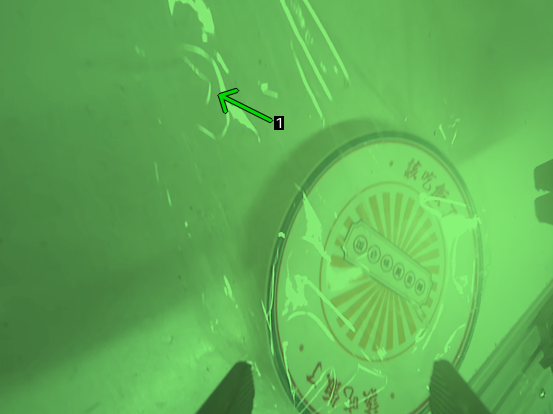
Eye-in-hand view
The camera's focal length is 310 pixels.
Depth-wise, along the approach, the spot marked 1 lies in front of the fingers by 10 centimeters.
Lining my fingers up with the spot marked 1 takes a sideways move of 5 centimeters to the left.
